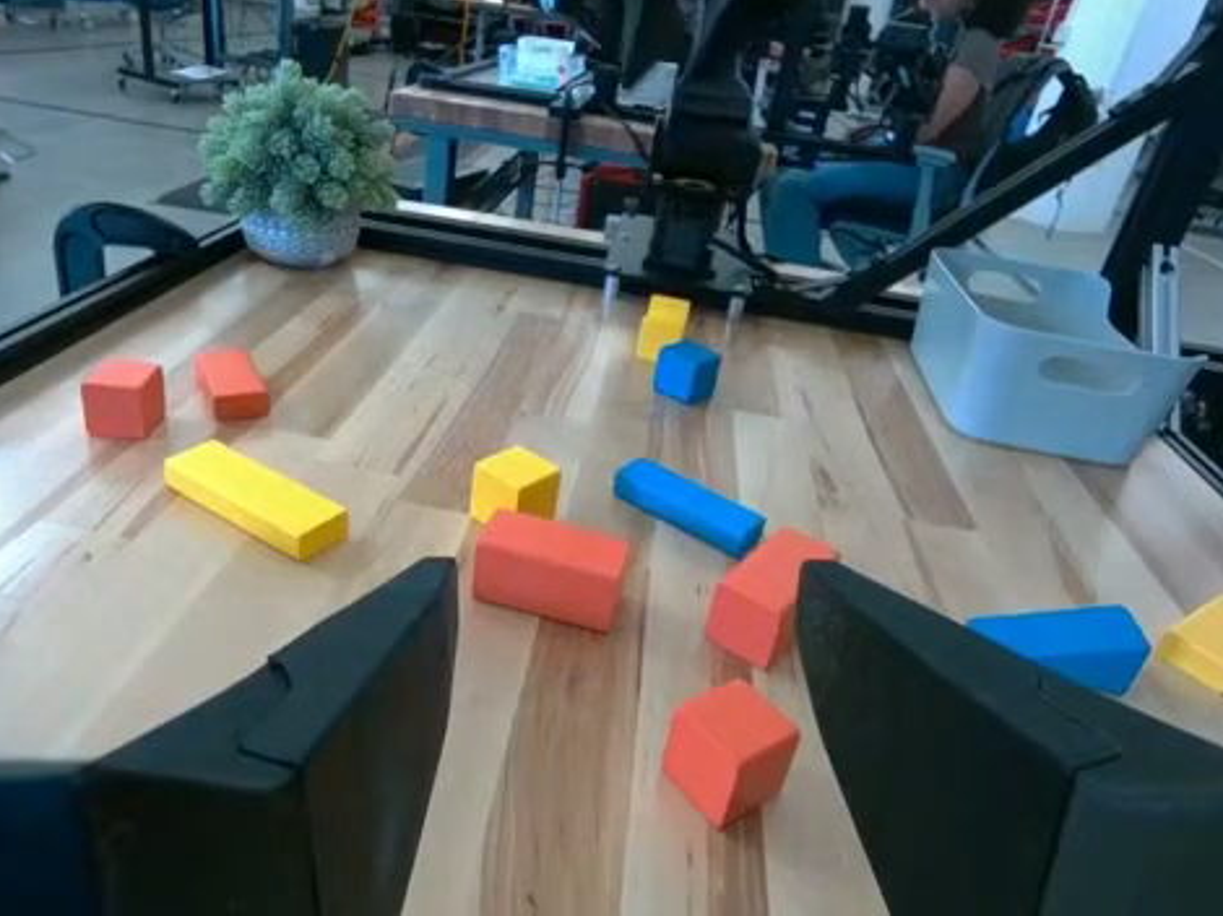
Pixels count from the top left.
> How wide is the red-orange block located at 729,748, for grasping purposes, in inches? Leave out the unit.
1.7
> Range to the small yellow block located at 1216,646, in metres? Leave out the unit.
0.372
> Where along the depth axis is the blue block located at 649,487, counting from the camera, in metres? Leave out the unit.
0.432
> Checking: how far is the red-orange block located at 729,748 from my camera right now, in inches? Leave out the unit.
10.5
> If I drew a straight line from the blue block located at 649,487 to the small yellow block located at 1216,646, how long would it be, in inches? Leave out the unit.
10.4
